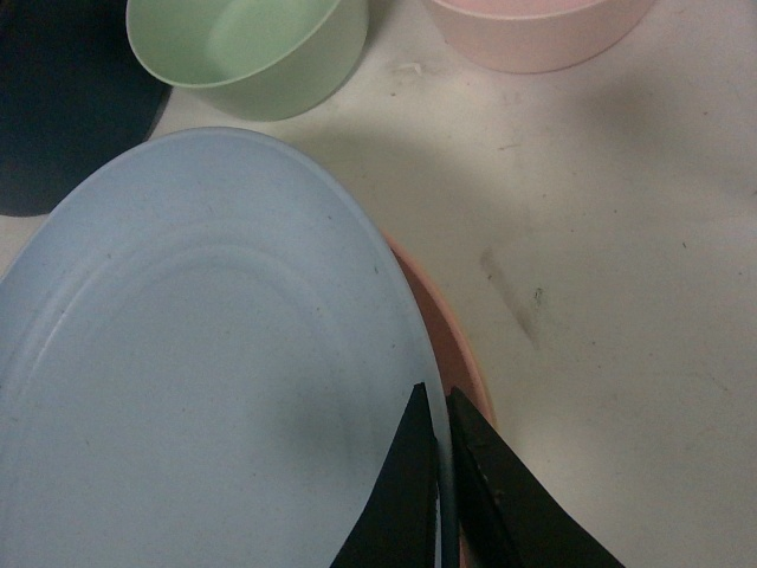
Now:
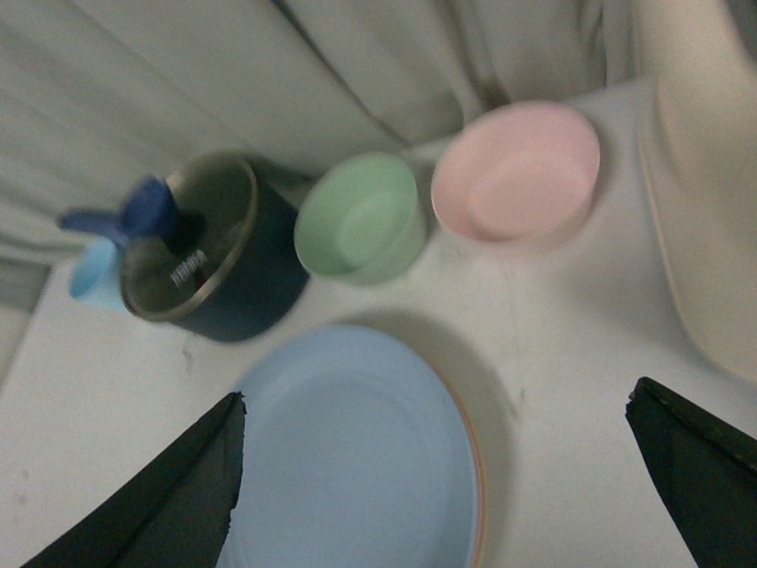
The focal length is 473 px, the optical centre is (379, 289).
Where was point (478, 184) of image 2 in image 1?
out of view
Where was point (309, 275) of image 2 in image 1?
[162, 102]
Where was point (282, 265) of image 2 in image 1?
[105, 70]
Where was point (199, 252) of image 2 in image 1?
out of view
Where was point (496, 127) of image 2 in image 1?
out of view
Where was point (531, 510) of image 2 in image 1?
[559, 487]
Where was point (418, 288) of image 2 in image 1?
[353, 122]
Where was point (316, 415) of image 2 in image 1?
[175, 334]
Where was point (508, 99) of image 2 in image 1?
out of view
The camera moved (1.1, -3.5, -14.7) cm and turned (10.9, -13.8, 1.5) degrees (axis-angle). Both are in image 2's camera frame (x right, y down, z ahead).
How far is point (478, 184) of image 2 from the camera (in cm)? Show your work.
In image 1: out of view, so can't triangulate
Estimated depth ≈ 37.7 cm
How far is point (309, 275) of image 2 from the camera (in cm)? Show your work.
In image 1: (162, 102)
Lens distortion: small
With the camera's turn undone = (162, 102) rotated by (-10.9, 13.8, -1.5) degrees = (293, 213)
Disparity in y = 213 - 275 = -62 px
Pixels from centre = 213 - 289 = -76 px
Depth = (focal length · move down - pixels from centre · move ahead) / disparity = (473 · (-3.5) - (-76) · (-14.7)) / (-62) = (-1655.5 - 1117.2) / (-62) = -2772.7 / (-62) = 44.7 cm
